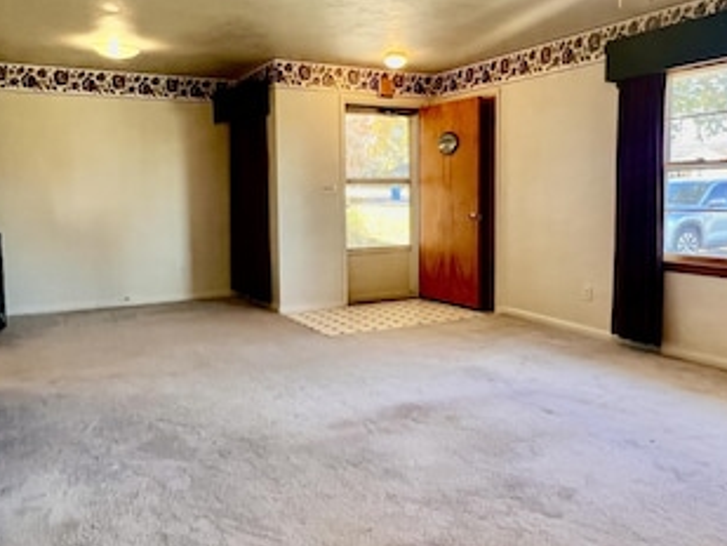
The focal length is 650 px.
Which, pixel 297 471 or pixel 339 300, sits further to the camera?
pixel 339 300

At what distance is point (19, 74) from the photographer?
19.7 feet

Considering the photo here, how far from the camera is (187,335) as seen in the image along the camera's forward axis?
206 inches

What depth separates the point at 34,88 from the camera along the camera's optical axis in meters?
6.09

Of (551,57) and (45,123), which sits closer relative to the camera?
(551,57)

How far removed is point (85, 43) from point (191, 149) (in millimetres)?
1777

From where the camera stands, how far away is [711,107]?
163 inches

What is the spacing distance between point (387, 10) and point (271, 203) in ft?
7.76

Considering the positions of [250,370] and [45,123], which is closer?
[250,370]

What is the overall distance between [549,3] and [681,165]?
1412mm

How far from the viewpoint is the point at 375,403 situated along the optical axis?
3.55 metres

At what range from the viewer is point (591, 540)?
2.19m

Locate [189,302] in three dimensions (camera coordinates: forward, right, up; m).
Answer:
(6.78, -1.79, -0.29)

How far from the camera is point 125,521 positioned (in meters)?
2.37

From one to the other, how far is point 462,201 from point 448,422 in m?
3.32

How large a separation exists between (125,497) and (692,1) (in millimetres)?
4323

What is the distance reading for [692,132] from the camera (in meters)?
4.28

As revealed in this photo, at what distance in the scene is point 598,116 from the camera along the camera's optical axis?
4.85 m

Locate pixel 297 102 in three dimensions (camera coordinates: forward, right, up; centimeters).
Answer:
(604, -61, 160)

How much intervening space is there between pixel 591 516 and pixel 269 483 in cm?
123

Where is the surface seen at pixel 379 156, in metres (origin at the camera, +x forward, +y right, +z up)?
(6.74, 0.18, 1.23)

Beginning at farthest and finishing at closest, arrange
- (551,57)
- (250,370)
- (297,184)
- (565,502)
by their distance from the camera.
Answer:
(297,184) → (551,57) → (250,370) → (565,502)

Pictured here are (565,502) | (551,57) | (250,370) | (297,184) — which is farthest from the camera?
(297,184)
